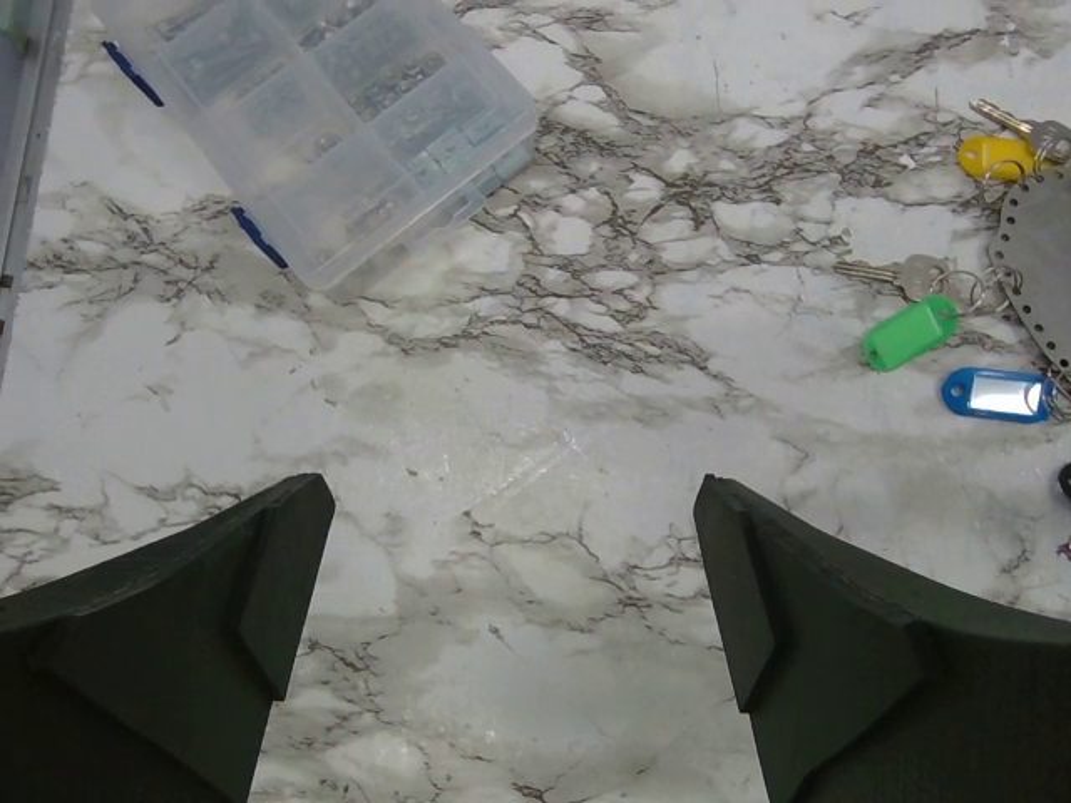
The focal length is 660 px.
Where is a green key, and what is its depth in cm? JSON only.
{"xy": [921, 327], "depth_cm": 29.8}
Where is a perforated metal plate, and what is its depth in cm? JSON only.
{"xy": [1031, 243], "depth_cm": 31.1}
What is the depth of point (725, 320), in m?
0.32
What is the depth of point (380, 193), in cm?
30.2
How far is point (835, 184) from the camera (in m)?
0.32
